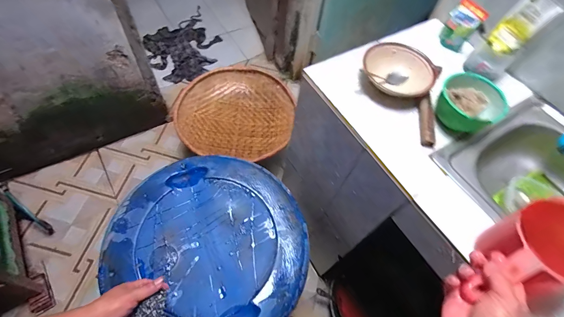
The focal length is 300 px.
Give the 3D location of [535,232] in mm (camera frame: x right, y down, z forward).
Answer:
(419, 123, 510)

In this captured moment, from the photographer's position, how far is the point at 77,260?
126.6 cm

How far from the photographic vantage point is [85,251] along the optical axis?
1.289 meters

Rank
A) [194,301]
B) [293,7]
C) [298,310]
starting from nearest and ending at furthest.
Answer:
[194,301] < [298,310] < [293,7]

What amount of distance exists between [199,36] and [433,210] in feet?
6.242

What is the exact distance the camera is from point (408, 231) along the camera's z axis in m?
0.652

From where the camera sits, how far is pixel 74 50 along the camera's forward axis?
1.074 metres

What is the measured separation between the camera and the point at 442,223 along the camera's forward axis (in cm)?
60.4

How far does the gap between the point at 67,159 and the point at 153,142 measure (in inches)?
15.72

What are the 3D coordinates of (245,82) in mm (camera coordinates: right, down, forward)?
(-188, -391, 1522)

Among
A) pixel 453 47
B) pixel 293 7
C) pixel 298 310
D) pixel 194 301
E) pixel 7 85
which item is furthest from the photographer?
pixel 293 7

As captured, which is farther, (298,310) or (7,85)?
(298,310)

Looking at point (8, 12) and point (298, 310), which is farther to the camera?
point (298, 310)

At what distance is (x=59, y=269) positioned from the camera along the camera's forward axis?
1236 mm

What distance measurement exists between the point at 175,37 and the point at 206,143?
105.4cm

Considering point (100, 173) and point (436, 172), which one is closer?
point (436, 172)

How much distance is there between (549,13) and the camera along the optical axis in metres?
0.673

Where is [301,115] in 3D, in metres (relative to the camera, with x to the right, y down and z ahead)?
(0.056, -0.126, 0.864)

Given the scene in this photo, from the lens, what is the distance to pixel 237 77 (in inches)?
59.61

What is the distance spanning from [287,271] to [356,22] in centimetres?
147.1

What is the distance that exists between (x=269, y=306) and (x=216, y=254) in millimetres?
187

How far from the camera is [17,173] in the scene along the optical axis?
4.355 feet

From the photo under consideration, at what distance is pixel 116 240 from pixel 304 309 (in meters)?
0.883
